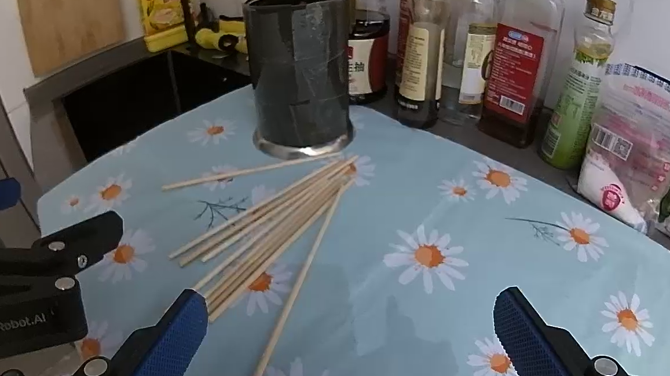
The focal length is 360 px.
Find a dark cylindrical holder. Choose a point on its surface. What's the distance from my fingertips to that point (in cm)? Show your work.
Where the fingertips would meet: at (349, 290), depth ≈ 12.9 cm
Dark cylindrical holder: at (296, 33), depth ≈ 29.8 cm
Ahead = object depth - fingertip depth = 29.8 - 12.9 = 16.9 cm
Right of the fingertips ≈ -4.6 cm
Down from the fingertips ≈ -18.0 cm
Distance = √(ahead² + right² + down²) = √(16.9² + (-4.6)² + (-18.0)²) = 25.1 cm
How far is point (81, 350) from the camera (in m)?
0.194
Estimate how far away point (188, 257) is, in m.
0.272
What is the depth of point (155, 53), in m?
0.736
